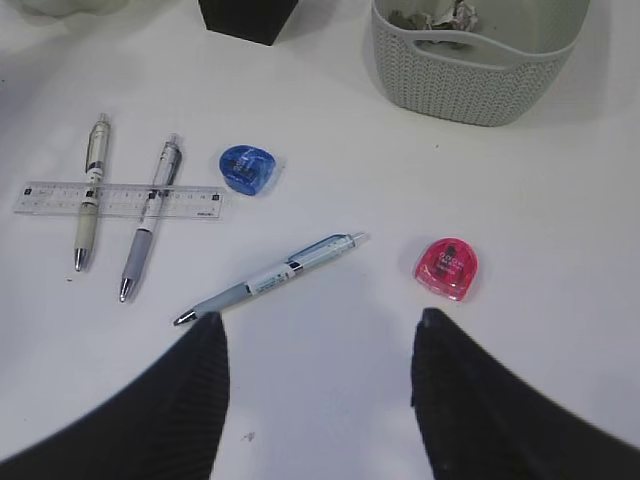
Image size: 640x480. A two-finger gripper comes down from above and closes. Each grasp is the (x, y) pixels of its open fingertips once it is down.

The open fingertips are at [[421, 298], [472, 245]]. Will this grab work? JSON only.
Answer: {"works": true}

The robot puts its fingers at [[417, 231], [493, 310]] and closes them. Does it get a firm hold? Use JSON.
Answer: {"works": true}

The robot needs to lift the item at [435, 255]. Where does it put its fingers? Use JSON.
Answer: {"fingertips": [[406, 253], [486, 287]]}

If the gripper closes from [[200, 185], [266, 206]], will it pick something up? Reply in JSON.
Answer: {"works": false, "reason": "slips"}

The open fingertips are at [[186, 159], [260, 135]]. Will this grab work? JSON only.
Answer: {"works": false, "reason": "misses"}

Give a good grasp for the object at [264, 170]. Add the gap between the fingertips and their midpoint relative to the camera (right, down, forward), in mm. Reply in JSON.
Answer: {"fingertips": [[211, 183], [288, 160]], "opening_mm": 65, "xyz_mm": [-58, -40, 399]}

